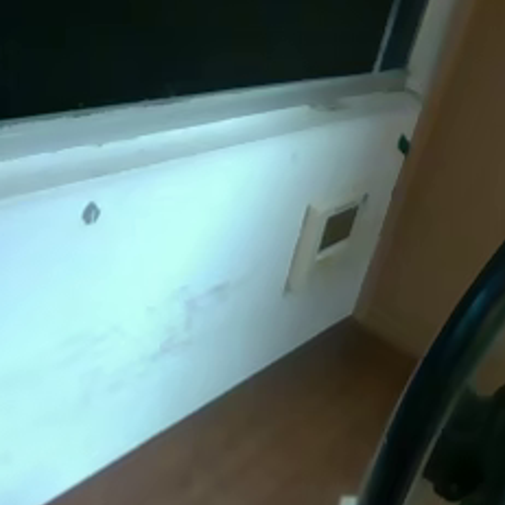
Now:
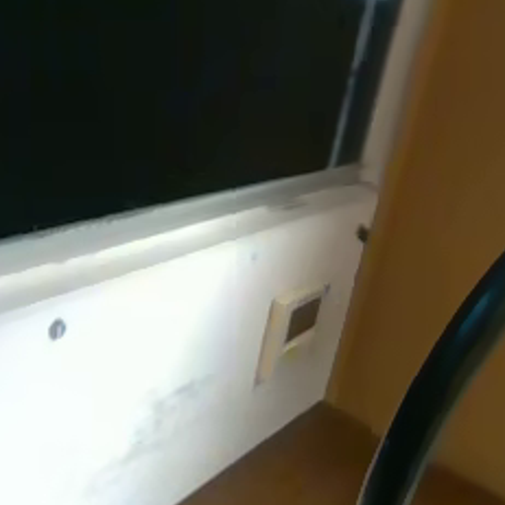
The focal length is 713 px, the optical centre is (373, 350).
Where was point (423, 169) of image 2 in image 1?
[471, 79]
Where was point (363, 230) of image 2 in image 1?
[405, 141]
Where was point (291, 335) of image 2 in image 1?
[325, 244]
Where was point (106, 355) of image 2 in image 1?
[138, 246]
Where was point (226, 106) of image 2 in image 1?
out of view
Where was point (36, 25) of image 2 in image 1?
out of view
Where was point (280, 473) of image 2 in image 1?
[306, 384]
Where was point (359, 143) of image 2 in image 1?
[406, 48]
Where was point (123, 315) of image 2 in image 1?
[157, 206]
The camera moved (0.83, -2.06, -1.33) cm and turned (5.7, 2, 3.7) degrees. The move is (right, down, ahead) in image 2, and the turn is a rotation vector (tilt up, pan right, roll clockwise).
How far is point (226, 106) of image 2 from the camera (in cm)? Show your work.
In image 1: out of view, so can't triangulate
Estimated depth: about 76.4 cm
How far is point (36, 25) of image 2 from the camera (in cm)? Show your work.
In image 1: out of view, so can't triangulate
Estimated depth: about 53.0 cm
